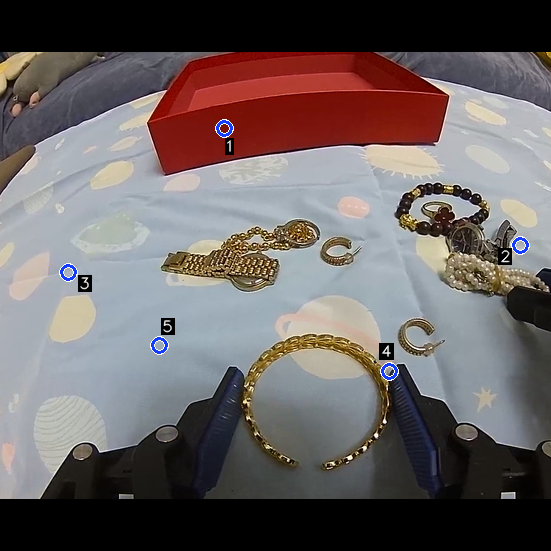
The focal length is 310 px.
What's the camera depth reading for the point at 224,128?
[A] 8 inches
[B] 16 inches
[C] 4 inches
[A] 8 inches
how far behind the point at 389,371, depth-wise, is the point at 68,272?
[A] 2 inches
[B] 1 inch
[A] 2 inches
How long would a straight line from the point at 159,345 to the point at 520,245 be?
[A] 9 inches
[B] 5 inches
[A] 9 inches
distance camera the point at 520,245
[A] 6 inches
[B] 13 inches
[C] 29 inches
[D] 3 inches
[A] 6 inches
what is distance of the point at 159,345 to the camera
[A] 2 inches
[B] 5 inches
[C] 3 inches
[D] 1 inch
[B] 5 inches
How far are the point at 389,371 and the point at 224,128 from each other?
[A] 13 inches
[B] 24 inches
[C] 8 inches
[C] 8 inches
